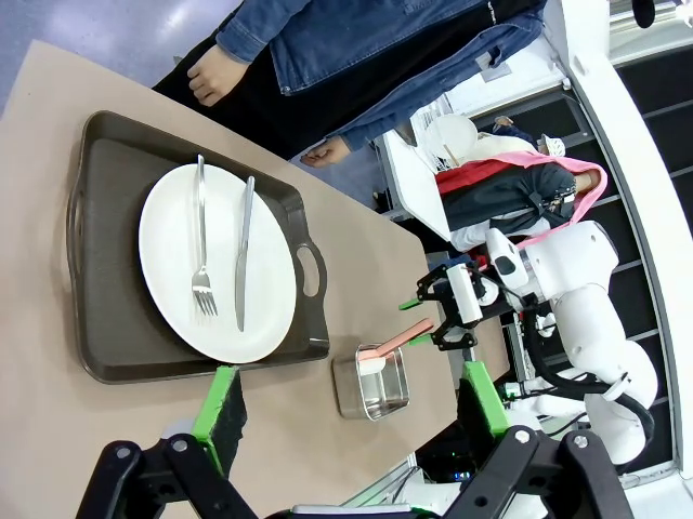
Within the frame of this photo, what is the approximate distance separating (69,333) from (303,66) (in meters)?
0.538

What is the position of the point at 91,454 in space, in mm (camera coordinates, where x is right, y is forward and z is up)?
(-224, 267, -167)

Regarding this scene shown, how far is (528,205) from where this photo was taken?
6.052 ft

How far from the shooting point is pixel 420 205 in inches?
57.09

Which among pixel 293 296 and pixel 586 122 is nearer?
pixel 293 296

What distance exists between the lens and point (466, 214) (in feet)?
6.425

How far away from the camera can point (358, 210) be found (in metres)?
0.911

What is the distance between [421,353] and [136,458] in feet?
3.148

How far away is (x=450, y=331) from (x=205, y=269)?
0.371 meters

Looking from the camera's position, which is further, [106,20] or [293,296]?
[106,20]

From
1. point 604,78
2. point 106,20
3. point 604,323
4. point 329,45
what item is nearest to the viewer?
point 604,323

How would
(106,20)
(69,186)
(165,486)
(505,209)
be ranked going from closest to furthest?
(165,486), (69,186), (106,20), (505,209)

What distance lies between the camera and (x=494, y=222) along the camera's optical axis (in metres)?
1.944

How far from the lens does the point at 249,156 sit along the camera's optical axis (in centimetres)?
60.3

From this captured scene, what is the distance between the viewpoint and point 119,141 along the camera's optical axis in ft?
1.260

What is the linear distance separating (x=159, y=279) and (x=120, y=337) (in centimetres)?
7.6

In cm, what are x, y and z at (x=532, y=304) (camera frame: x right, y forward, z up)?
(26.7, 51.9, -5.6)

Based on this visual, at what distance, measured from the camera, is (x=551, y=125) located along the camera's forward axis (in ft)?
13.108

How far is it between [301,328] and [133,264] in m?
0.286

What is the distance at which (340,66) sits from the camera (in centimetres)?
60.3

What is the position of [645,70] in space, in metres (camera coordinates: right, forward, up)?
(3.568, 3.259, 2.318)

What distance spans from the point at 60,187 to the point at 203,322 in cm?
21.7
